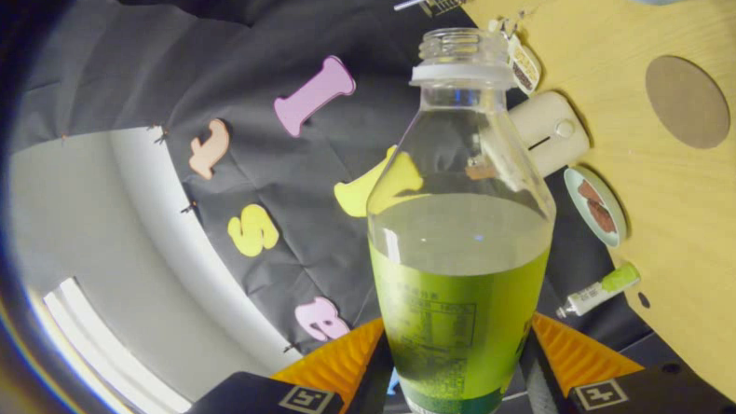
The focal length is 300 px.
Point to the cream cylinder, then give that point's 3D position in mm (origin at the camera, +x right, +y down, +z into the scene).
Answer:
(552, 130), at (251, -125, 349)

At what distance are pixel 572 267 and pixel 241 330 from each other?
1.553 m

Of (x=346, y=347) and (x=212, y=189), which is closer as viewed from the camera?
(x=346, y=347)

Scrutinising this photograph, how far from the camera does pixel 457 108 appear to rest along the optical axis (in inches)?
2.85

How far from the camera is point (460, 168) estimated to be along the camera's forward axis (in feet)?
0.231

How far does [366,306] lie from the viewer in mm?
984

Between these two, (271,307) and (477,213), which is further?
(271,307)

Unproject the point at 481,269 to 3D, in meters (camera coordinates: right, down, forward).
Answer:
(0.026, 0.017, 0.067)

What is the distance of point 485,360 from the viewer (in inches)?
3.14

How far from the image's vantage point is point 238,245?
44.26 inches

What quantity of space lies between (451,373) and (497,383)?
1.03 inches

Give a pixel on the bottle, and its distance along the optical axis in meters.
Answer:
(458, 241), 0.068 meters

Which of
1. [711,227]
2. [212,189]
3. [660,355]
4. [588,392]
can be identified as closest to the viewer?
[588,392]

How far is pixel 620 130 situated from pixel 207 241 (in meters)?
1.510

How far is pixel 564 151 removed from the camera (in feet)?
1.199

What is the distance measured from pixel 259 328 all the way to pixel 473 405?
4.826 ft

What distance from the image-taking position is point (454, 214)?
0.069 meters

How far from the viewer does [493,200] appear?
0.067 m

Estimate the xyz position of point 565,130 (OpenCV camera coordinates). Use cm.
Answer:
(27.0, -12.6, 34.2)
